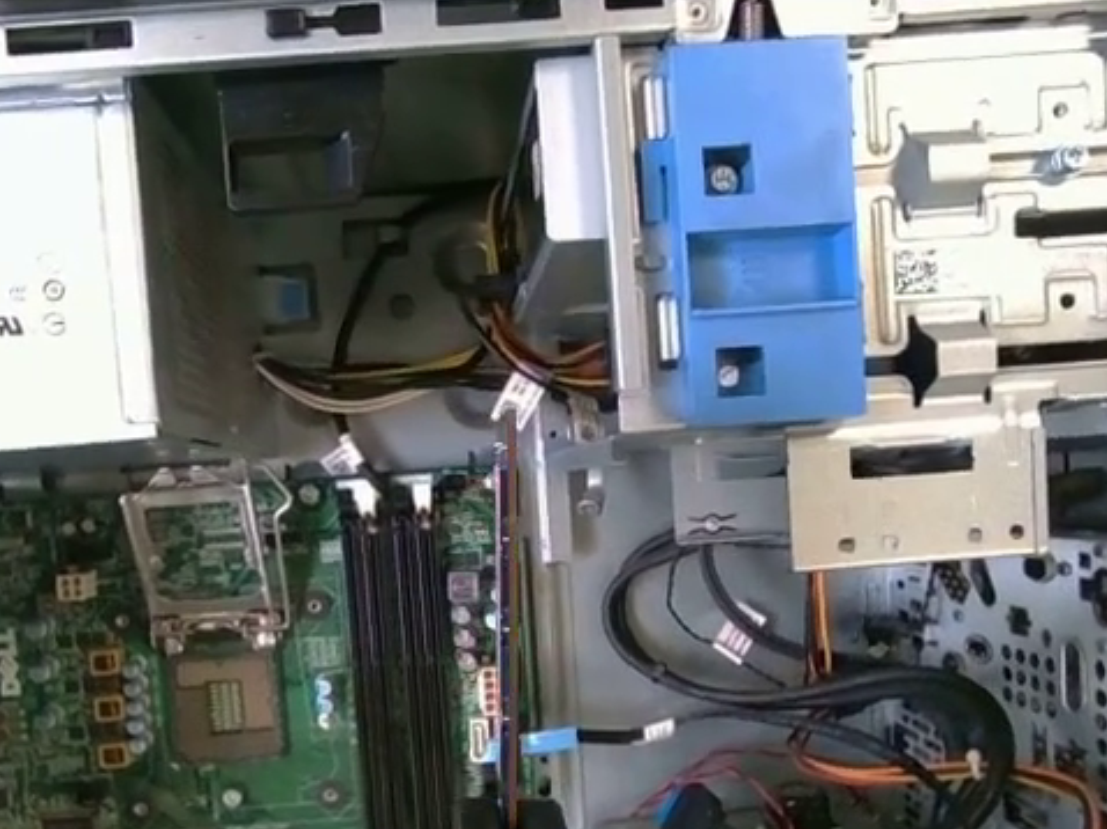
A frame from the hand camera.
<question>Longest side of the blue drive bracket — how long, in metres? Number only.</question>
<answer>0.081</answer>
<question>Does the blue drive bracket fit in 0.08 meters of space side to side?</question>
<answer>yes</answer>
